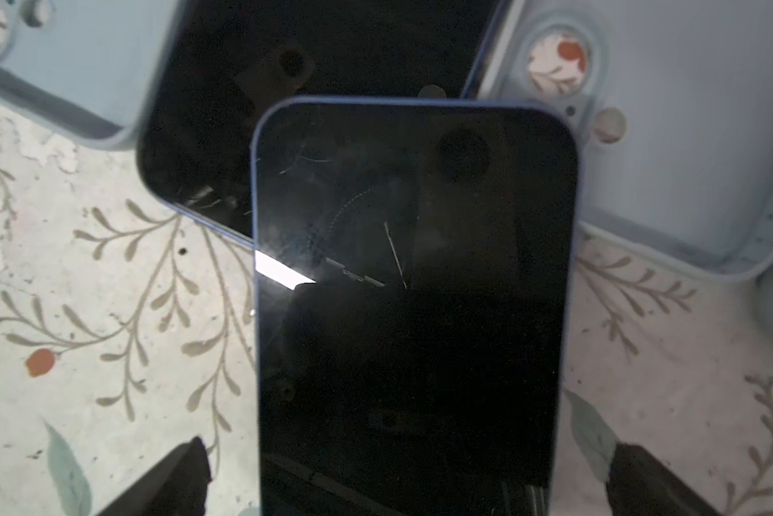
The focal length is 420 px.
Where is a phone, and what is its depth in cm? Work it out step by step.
Pixel: (413, 200)
Edge pixels: (257, 356), (560, 356)
Apparent size = 560 - 257 = 303 px
Physical size ≈ 6.8 cm
Depth = focal length * physical size / apparent size = 420 * 6.8 / 303 = 9.4 cm
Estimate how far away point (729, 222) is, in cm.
10.3
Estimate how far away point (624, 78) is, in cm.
10.3
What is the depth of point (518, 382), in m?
0.091
